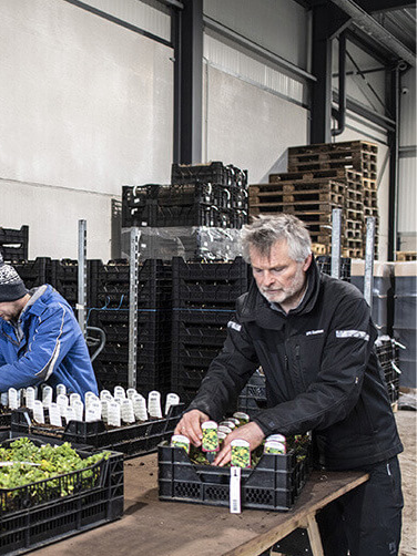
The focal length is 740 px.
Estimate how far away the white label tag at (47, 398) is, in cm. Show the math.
Opposite edges: (47, 385), (47, 408)
Physical size: about 11.3 cm
Size in the image = 408 - 385 = 23 px
Distance from the camera = focal length * physical size / size in the image = 740 * 11.3 / 23 = 363.6 cm
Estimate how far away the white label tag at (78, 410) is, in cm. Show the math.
Opposite edges: (77, 400), (77, 420)
Physical size: about 9.4 cm
Size in the image = 420 - 400 = 20 px
Distance from the camera = focal length * physical size / size in the image = 740 * 9.4 / 20 = 347.8 cm
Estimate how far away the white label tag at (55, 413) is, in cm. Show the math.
Opposite edges: (53, 402), (56, 426)
Physical size: about 11.2 cm
Size in the image = sqrt((56 - 53)^2 + (426 - 402)^2) = 24 px
Distance from the camera = focal length * physical size / size in the image = 740 * 11.2 / 24 = 345.3 cm
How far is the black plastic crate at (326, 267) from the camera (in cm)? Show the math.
Opposite edges: (317, 265), (350, 269)
Physical size: about 35.9 cm
Size in the image = sqrt((350 - 317)^2 + (269 - 265)^2) = 33 px
Distance from the camera = focal length * physical size / size in the image = 740 * 35.9 / 33 = 805.0 cm
